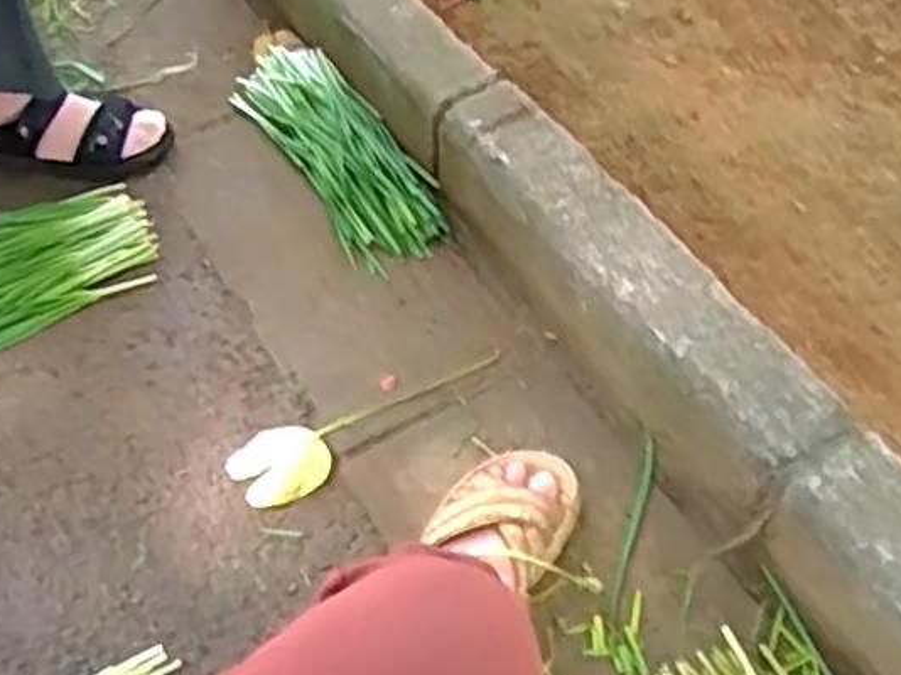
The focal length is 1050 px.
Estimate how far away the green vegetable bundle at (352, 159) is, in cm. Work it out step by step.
Opposite edges: (256, 55), (427, 257)
Physical span ≈ 30.3 cm
Span in pixels = √((427 - 256)² + (257 - 55)²) = 265 px
Depth = focal length · physical span / span in pixels = 1050 · 30.3 / 265 = 120.1 cm
